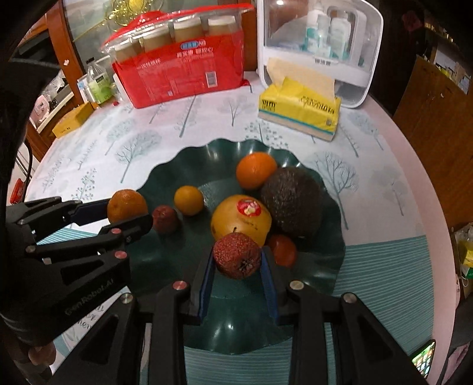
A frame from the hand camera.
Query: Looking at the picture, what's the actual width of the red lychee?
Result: 3.0 cm.
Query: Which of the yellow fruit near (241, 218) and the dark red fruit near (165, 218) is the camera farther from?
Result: The dark red fruit.
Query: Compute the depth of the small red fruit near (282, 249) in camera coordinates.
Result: 15.0 cm.
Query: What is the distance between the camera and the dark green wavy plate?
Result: 22.0 cm.
